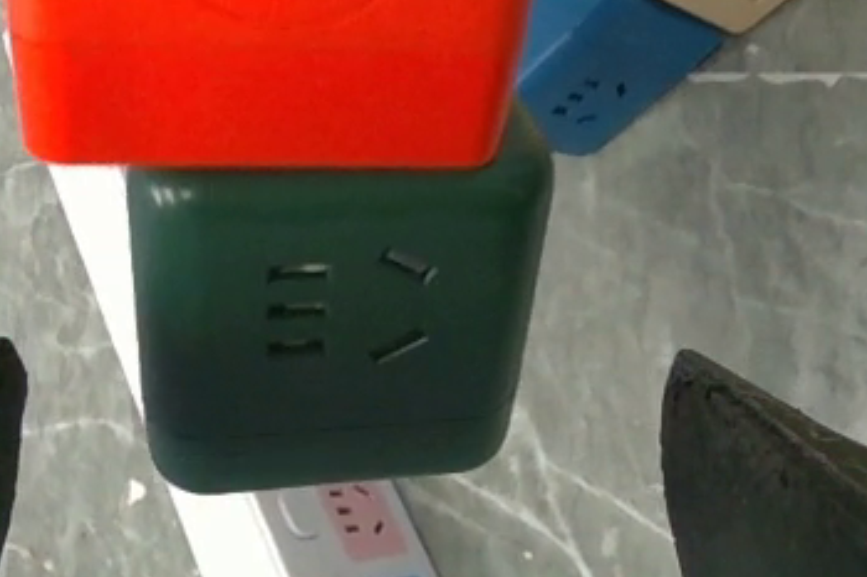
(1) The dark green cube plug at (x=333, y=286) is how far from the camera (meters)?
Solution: About 0.140 meters
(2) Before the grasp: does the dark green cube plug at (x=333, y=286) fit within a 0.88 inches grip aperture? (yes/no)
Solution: No
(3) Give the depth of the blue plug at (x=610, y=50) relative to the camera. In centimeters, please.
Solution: About 29.4 centimeters
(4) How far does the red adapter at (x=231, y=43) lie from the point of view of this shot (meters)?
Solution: About 0.119 meters
